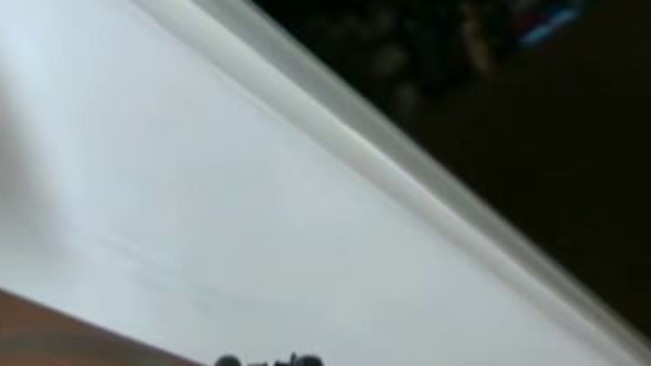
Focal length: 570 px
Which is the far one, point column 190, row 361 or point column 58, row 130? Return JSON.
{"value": "point column 190, row 361"}
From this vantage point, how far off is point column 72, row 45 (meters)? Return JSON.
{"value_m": 0.327}
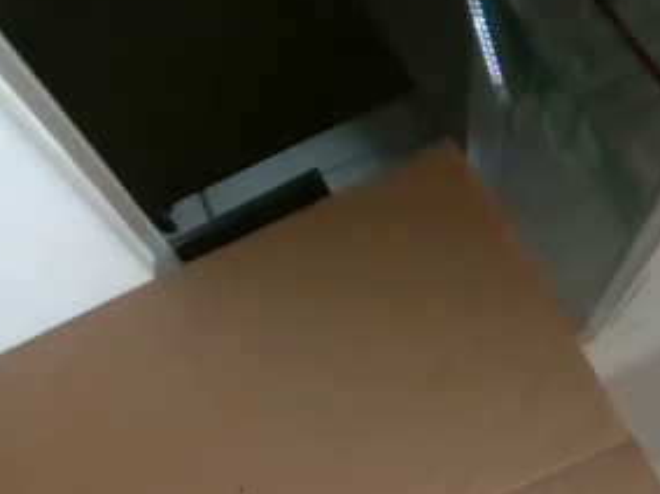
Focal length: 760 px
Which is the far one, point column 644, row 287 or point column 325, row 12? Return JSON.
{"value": "point column 644, row 287"}
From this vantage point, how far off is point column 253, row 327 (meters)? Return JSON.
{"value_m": 0.897}
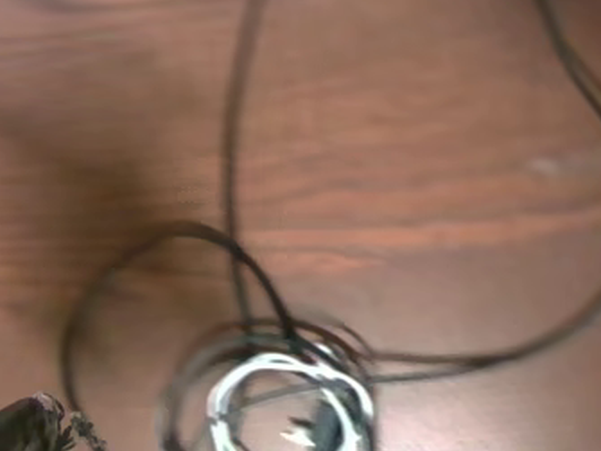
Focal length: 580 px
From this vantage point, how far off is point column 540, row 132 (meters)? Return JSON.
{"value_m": 0.348}
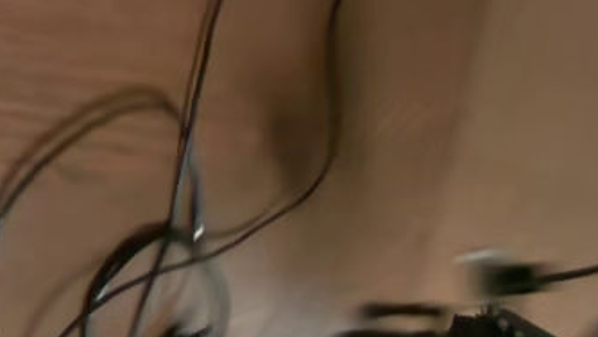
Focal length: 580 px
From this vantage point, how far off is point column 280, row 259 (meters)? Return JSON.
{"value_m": 0.617}
